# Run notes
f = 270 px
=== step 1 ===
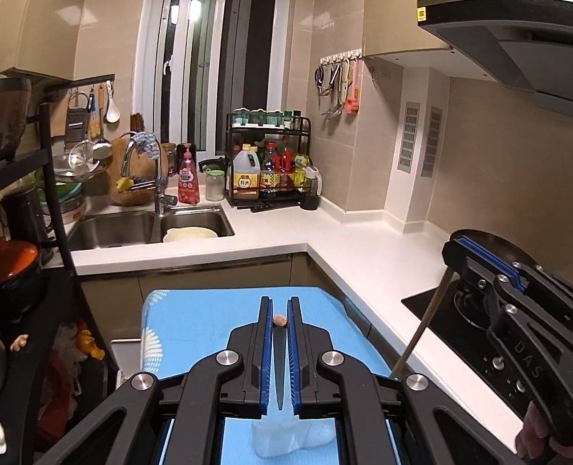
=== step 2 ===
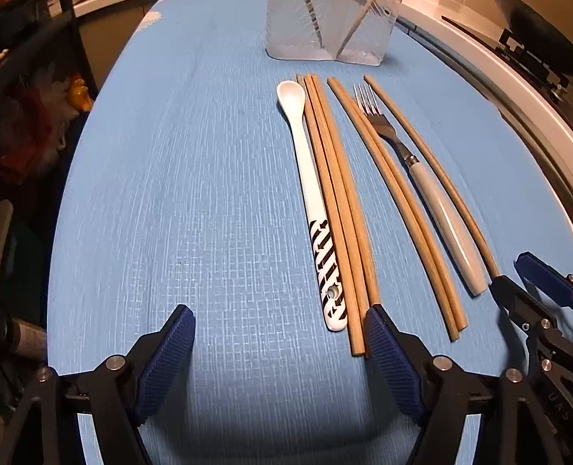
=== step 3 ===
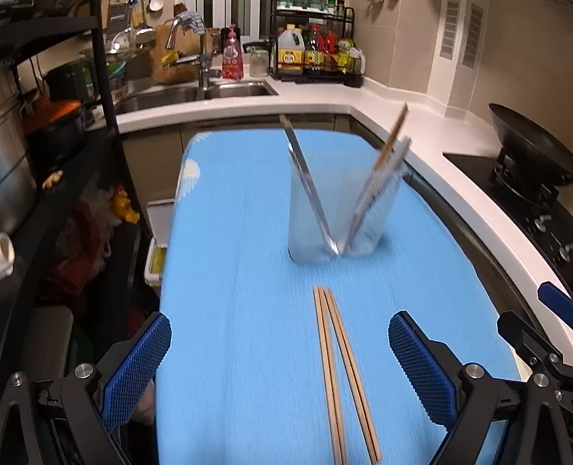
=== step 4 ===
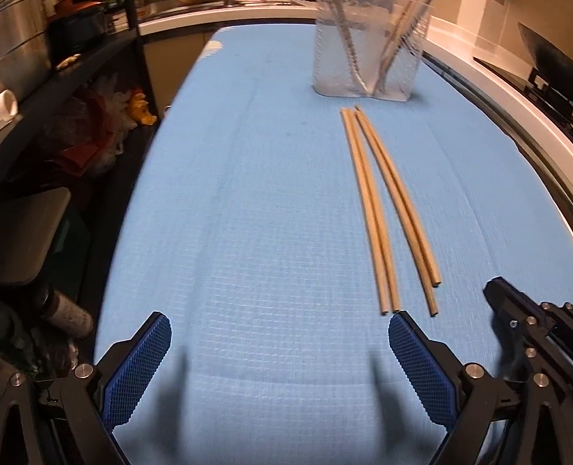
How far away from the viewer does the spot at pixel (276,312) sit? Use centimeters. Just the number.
15.2
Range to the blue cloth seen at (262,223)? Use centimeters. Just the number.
19.1
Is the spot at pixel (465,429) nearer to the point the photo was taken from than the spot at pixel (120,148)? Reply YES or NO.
YES
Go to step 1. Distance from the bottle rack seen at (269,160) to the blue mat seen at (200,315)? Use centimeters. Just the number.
81.5
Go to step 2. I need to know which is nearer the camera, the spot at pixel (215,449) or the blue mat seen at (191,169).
spot at pixel (215,449)
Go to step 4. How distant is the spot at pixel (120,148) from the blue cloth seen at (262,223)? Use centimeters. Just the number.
80.9
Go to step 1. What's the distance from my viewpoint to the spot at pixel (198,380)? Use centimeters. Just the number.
6.3
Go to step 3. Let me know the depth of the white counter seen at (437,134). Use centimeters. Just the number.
74.3
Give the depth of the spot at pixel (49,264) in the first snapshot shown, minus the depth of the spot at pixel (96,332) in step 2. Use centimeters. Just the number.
53.9
